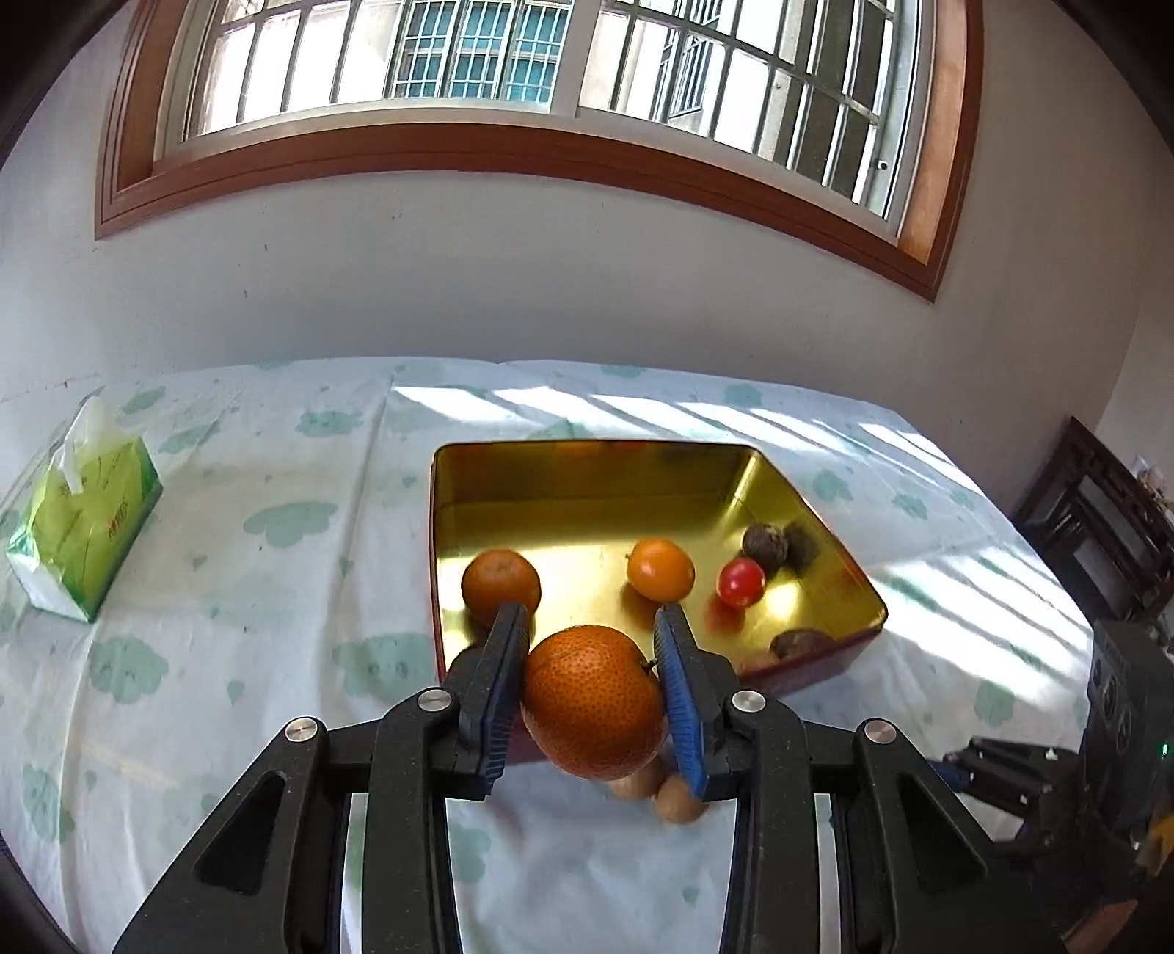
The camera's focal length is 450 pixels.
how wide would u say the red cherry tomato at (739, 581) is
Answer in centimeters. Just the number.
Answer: 3.1
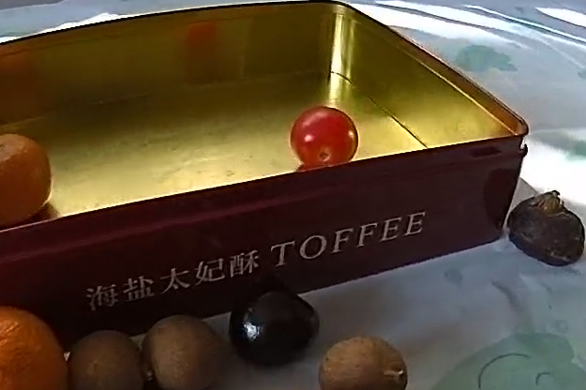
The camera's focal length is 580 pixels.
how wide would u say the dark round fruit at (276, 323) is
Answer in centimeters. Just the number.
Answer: 2.6
